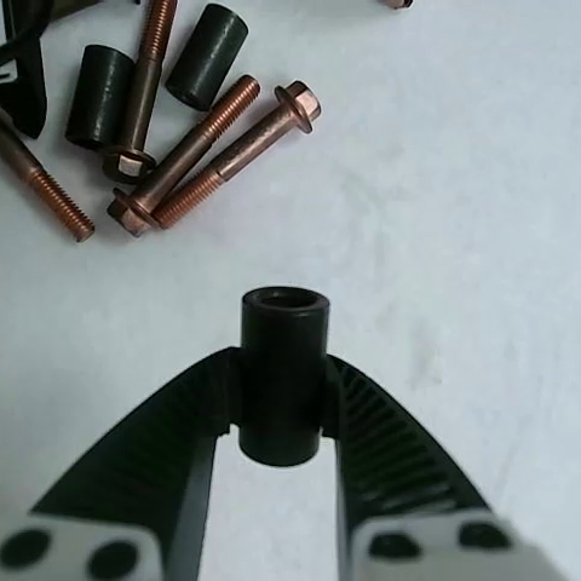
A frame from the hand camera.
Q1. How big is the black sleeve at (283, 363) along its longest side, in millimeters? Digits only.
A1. 44

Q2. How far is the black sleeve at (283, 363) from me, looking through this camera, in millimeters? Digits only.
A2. 125

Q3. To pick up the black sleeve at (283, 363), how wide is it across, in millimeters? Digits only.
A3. 21

